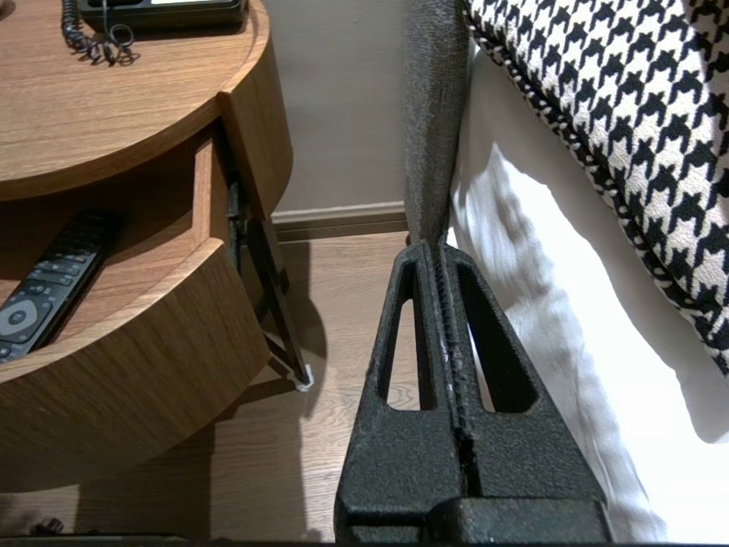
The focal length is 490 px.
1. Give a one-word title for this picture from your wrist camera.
Bedside
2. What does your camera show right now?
Your closed black gripper points down between a bed with white bedding and a rounded wooden nightstand whose open drawer holds a remote control.
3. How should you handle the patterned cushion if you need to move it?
Grip it gently by an edge and lift it without snagging the fabric or trim.
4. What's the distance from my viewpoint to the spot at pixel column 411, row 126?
About 66 centimeters
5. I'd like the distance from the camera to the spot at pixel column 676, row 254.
About 24 centimeters
